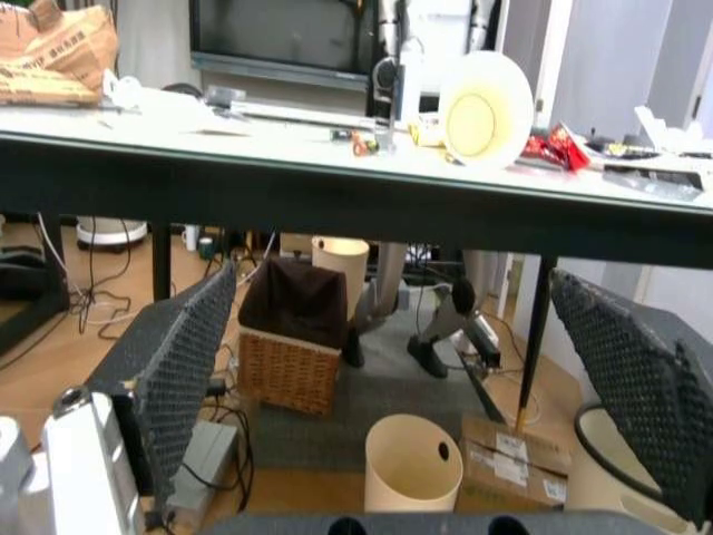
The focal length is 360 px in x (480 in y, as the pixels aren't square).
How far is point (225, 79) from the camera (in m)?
2.44
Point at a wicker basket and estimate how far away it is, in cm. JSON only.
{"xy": [285, 372], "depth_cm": 108.2}
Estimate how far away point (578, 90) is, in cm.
154.1
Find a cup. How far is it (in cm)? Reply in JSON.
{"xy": [186, 239], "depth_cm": 247.8}
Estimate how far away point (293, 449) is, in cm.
109.3
